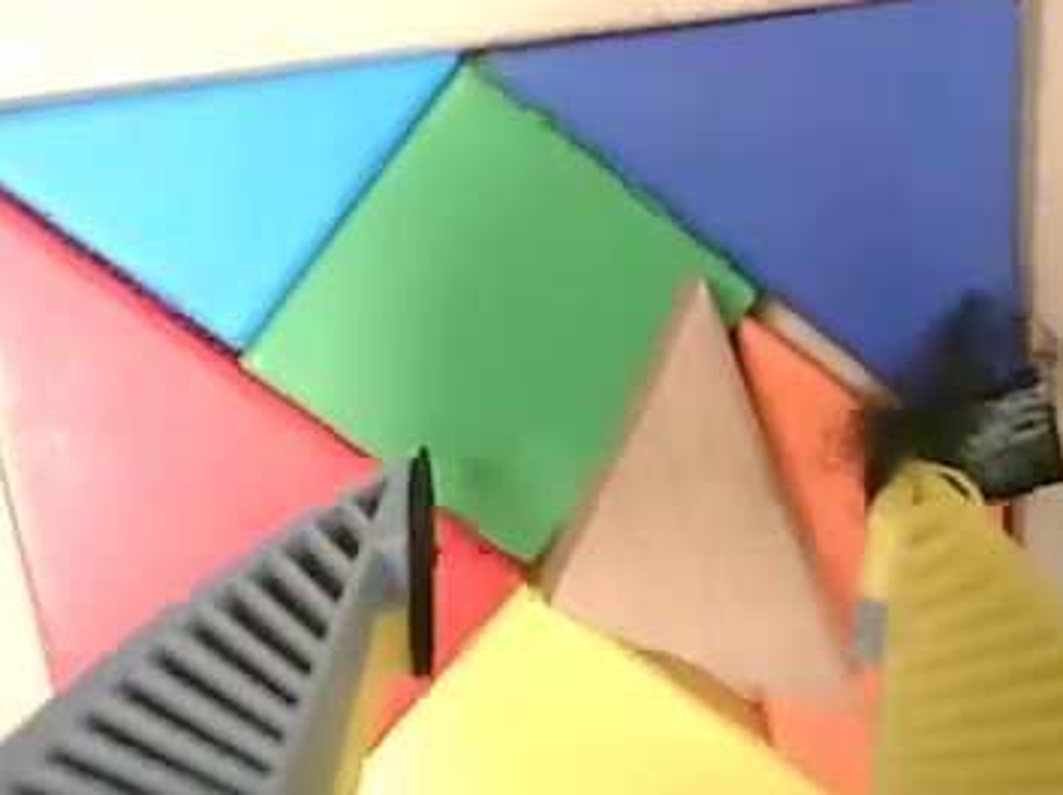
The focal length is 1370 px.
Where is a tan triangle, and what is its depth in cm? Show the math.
Location: (685, 561)
Opposite edges: (546, 572), (776, 483)
Size in pixels = sqrt((776 - 546)**2 + (572 - 483)**2) = 247 px
True size ~ 2.4 cm
Distance from the camera = focal length * true size / size in pixels = 1370 * 2.4 / 247 = 13.3 cm
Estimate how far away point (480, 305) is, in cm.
12.7
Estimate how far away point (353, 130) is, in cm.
12.2
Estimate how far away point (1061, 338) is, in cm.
13.5
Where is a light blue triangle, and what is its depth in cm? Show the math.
Location: (209, 191)
Opposite edges: (189, 85), (219, 339)
Size in pixels = sqrt((219 - 189)**2 + (339 - 85)**2) = 256 px
True size ~ 2.3 cm
Distance from the camera = focal length * true size / size in pixels = 1370 * 2.3 / 256 = 12.3 cm
